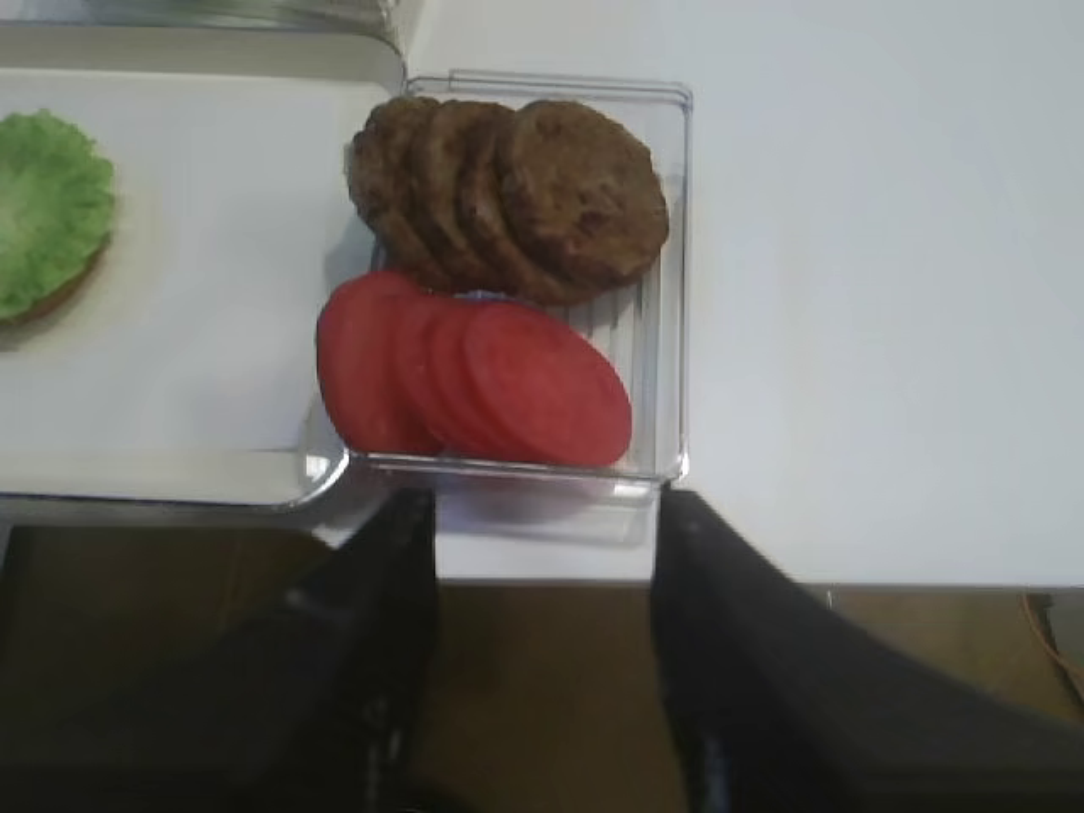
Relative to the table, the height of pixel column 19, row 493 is 2.4 cm.
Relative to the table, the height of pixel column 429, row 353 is 5.6 cm.
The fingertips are 22.3 cm off the table.
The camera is 34.6 cm above the table.
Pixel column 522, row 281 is 4.3 cm above the table.
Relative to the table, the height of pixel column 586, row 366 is 2.0 cm.
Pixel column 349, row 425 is 5.9 cm above the table.
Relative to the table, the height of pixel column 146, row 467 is 0.0 cm.
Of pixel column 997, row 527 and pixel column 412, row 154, pixel column 997, row 527 is lower.
